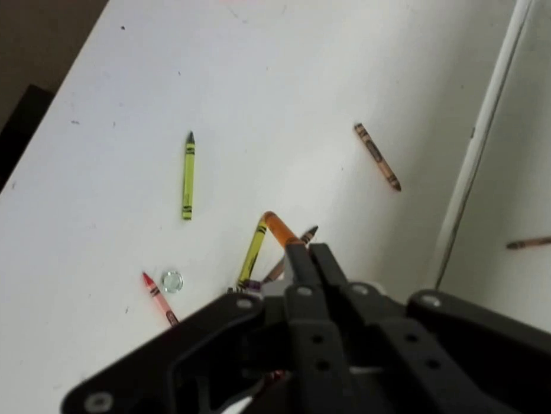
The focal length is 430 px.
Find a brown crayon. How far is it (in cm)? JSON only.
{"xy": [360, 131], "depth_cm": 48.4}
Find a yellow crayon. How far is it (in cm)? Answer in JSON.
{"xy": [190, 141], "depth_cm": 44.6}
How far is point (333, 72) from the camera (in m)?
0.49
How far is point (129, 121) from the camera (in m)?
0.44
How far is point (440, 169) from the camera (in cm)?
50.2
